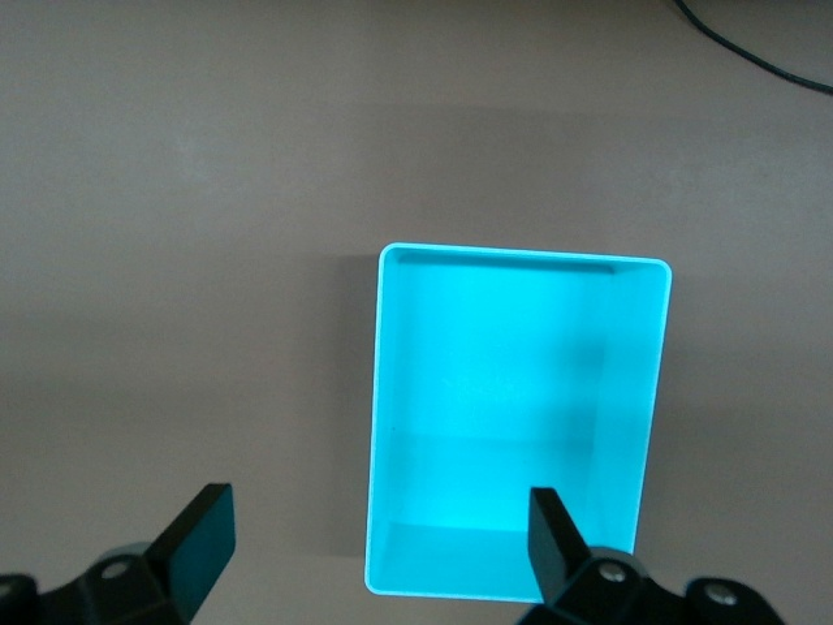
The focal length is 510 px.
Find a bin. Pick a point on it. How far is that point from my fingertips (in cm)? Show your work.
Where the fingertips would meet: at (386, 498), depth ≈ 16.4 cm
Bin: at (514, 417), depth ≈ 53.3 cm
Ahead = object depth - fingertip depth = 53.3 - 16.4 = 36.9 cm
Right of the fingertips ≈ 11.1 cm
Down from the fingertips ≈ 4.9 cm
Distance = sqrt(ahead^2 + right^2 + down^2) = sqrt(36.9^2 + 11.1^2 + 4.9^2) = 38.8 cm
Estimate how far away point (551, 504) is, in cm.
13.3
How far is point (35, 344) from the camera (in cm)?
52.6
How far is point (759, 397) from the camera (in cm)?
52.6
